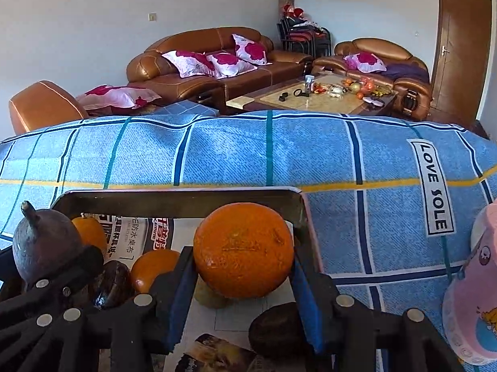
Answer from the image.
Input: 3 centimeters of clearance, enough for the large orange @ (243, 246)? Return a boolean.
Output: false
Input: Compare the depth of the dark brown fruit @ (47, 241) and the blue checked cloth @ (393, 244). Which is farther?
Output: the blue checked cloth
